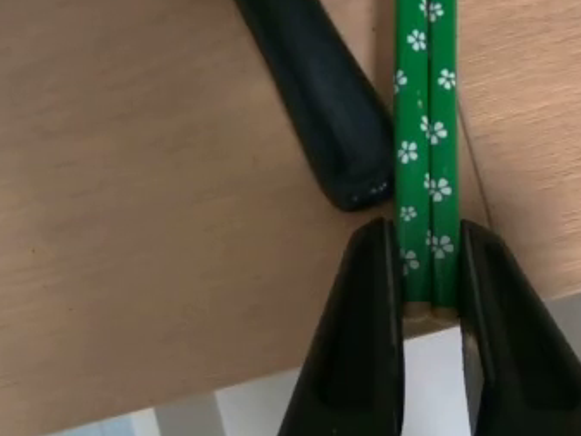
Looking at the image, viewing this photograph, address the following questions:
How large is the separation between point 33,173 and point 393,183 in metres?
0.092

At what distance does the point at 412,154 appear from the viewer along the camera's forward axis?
13.3 cm

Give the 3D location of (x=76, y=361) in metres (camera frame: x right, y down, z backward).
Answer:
(-0.052, 0.036, -0.147)

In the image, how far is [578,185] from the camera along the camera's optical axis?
13.3 cm

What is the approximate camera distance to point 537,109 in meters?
0.137

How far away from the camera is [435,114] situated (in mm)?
135

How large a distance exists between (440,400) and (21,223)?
0.454m

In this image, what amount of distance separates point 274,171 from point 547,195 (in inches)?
2.74

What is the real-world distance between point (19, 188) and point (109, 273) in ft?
0.107

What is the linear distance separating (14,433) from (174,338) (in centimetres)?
4.5

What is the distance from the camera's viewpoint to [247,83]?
5.96 inches

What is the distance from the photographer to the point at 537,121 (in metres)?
0.137

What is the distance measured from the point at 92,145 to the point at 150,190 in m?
0.019

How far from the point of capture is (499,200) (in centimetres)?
13.5

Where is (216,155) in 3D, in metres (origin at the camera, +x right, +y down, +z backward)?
(-0.018, -0.016, -0.151)

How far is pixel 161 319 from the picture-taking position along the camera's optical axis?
14.7 cm

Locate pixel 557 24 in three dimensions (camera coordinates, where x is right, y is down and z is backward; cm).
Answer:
(6.9, -5.0, -13.9)

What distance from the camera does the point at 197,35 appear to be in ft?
0.509
